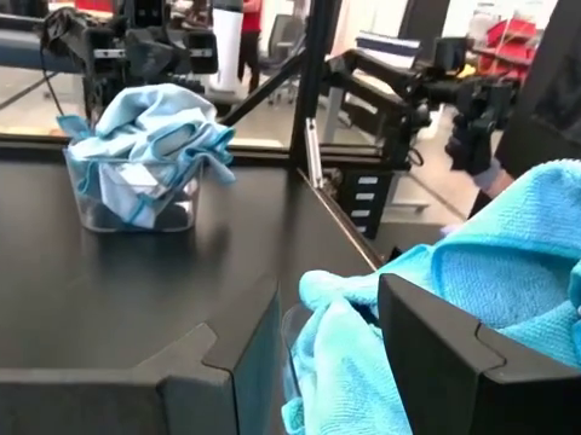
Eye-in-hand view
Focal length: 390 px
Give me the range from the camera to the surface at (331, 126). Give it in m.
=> 3.791m
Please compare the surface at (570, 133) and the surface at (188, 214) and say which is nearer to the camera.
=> the surface at (188, 214)
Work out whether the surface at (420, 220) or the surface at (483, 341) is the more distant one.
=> the surface at (420, 220)
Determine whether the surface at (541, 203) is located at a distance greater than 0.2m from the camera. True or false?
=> false
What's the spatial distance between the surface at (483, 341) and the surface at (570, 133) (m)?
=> 2.708m
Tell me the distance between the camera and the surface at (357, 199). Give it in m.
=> 0.922m
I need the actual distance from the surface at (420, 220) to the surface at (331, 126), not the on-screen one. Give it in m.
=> 1.443m
